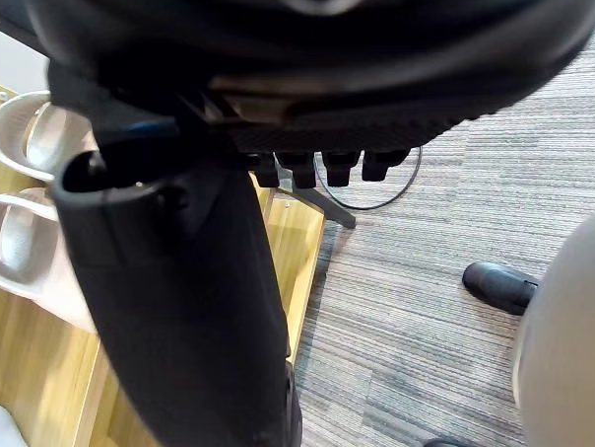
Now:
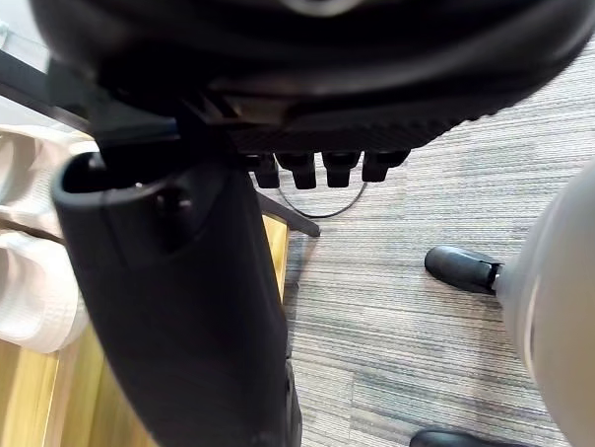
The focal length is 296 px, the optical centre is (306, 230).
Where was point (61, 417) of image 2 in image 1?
[98, 392]
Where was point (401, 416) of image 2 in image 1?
[416, 422]
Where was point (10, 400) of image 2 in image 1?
[47, 365]
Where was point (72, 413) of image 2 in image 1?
[108, 389]
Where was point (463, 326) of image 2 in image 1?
[497, 344]
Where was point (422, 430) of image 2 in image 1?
[436, 439]
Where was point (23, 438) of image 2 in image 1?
[57, 406]
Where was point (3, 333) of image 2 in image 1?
[46, 303]
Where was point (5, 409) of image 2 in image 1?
[41, 373]
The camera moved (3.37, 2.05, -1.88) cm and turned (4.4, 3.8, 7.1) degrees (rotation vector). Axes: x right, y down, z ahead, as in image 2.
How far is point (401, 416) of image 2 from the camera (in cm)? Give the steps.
Match in image 1: (416, 422)
Lens distortion: small
With the camera's turn undone = (416, 422) rotated by (-4.4, -3.8, -7.1) degrees = (424, 436)
Disparity in x = 424 - 401 = 23 px
Pixels from centre = 424 - 306 = 118 px
Depth = (focal length * move right - pixels from centre * move ahead) / disparity = (296 * 3.37 - 118 * (-1.88)) / 23 = (997.52 - (-221.84)) / 23 = 1219.36 / 23 = 53.0 cm
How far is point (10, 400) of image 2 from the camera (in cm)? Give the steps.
Match in image 1: (47, 365)
Lens distortion: too large to triangulate
Estimated depth ≈ 27.4 cm
